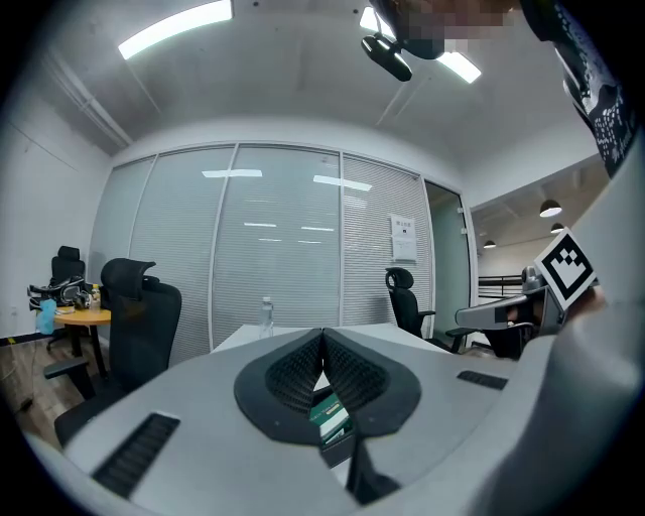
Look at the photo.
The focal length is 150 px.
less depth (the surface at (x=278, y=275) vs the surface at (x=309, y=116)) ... The surface at (x=278, y=275).
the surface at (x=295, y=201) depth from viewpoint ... 128 cm.
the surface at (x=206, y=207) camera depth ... 113 cm.
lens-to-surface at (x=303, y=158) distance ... 135 cm.
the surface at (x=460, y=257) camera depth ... 175 cm.
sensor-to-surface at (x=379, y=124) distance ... 160 cm.
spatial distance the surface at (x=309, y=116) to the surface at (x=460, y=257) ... 276 cm.
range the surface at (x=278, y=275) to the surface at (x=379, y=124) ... 230 cm.
